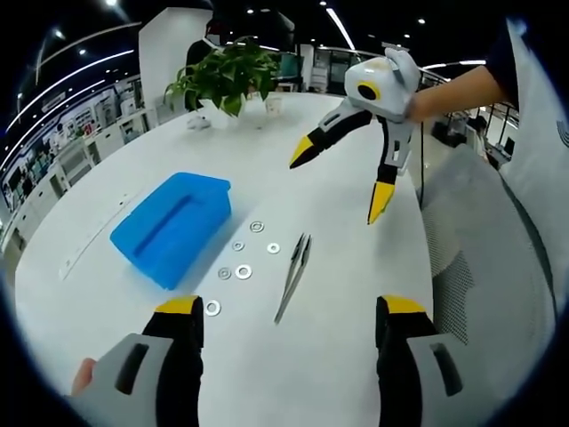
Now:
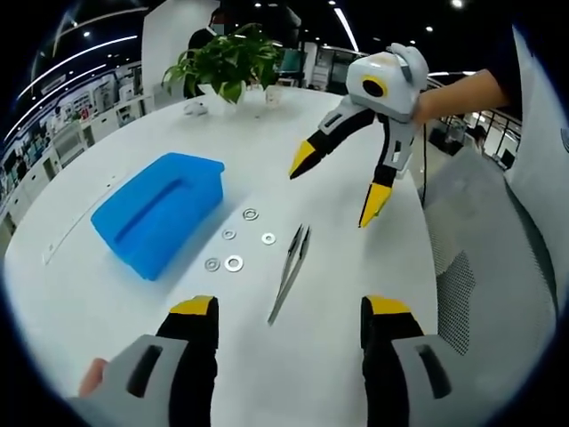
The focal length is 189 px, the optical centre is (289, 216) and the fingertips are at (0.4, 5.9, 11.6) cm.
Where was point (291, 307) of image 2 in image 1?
[296, 308]
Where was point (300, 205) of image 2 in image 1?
[302, 214]
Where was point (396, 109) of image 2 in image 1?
[391, 111]
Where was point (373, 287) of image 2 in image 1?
[385, 288]
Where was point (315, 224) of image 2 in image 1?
[316, 233]
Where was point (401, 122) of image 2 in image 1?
[396, 122]
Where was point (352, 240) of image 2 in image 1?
[353, 244]
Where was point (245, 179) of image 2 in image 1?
[250, 192]
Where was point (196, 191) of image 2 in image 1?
[206, 208]
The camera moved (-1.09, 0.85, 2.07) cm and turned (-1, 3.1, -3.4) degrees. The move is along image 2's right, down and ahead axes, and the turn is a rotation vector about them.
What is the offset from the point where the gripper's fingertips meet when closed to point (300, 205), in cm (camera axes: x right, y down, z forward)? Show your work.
Same point in image 1: (302, 214)
Lens distortion: small
Without the rotation = (302, 214) rotated by (1, -3.1, 3.4) degrees = (292, 211)
Shift in x = 292 - 300 = -8 px, too small to triangulate
Depth by eye ≈ 26.1 cm
Right of the camera = (x - centre x) · depth / focal length = (300 - 289) · 26.1 / 189 = 1.5 cm
Down from the camera = (y - centre y) · depth / focal length = (205 - 216) · 26.1 / 189 = -1.5 cm
Offset = (right, down, depth) - fingertips = (1.5, -1.5, 26.1) - (0.4, 5.9, 11.6) = (1.1, -7.4, 14.5) cm
Is that point where the fingertips would close? no
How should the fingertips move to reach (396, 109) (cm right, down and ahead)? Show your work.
Same point in image 1: (391, 111)
Lens distortion: too large to triangulate
Depth by eye ≈ 14.3 cm
Right of the camera ≈ 10.7 cm
Down from the camera ≈ -10.5 cm
Offset = (right, down, depth) - fingertips = (10.7, -10.5, 14.3) - (0.4, 5.9, 11.6) = (10.3, -16.4, 2.7) cm
Is that point where the fingertips would close? no
